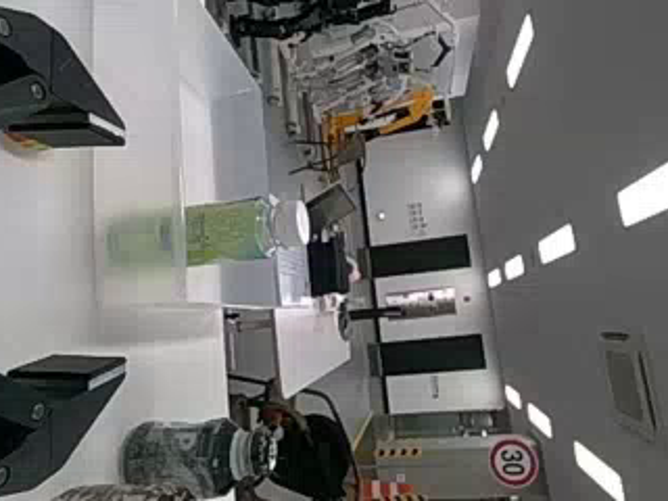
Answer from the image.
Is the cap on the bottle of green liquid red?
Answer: No, the cap is white.
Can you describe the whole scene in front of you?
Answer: My view is turned sideways, with two dark gripper fingers at the edge and a bottle of green liquid by a pale translucent container on a white surface. A darker clear bottle stands nearby. Behind them is a large indoor space with tables, chairs, orange and white machinery, and rows of bright ceiling lights.
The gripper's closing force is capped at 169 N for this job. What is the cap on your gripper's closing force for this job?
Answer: 169 N.
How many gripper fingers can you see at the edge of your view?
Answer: Two.
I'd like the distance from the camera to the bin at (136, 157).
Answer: ~1.3 feet.
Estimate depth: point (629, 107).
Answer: ~10.3 feet.
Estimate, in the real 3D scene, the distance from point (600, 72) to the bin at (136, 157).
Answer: ~13.1 feet.
